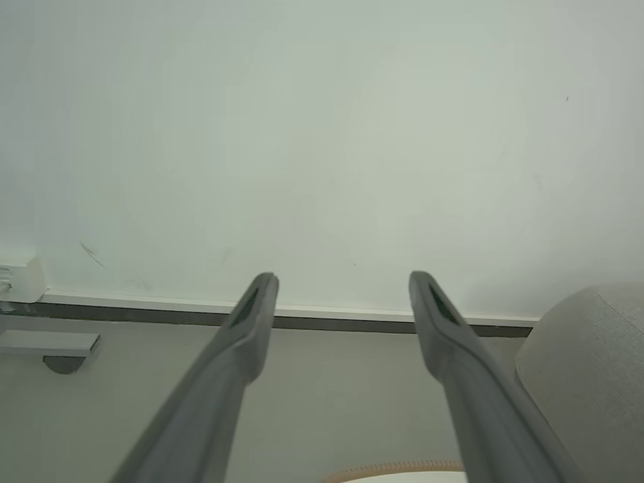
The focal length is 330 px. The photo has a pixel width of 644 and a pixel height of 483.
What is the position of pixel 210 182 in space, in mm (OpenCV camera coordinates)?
(-204, -107, 612)

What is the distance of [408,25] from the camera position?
0.518m

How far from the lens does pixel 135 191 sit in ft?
1.996

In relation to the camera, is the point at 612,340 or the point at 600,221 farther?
the point at 600,221

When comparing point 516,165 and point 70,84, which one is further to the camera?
point 516,165

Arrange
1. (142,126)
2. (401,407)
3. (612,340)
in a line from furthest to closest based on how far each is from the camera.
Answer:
(401,407), (142,126), (612,340)

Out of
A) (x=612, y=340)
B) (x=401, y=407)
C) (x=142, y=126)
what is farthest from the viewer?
(x=401, y=407)

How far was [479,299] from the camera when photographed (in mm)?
806

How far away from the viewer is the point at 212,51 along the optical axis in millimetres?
517

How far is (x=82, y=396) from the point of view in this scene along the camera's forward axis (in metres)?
0.573

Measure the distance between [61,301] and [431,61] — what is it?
0.857 meters

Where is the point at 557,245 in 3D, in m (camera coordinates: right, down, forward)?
(0.561, 0.010, 0.744)

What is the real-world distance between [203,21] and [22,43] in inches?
10.86

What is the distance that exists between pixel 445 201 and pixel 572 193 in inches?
11.51

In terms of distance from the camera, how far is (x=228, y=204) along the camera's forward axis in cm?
63.6

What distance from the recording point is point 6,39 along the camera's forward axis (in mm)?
486

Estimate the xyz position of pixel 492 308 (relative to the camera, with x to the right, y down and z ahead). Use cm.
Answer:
(44.6, 17.5, 82.4)

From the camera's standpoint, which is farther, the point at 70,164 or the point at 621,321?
the point at 70,164

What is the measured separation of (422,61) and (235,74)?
12.09 inches

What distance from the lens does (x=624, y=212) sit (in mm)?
712

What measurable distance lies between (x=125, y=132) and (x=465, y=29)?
0.585 m

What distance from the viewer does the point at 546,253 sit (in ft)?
2.472

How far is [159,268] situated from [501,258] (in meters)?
0.766
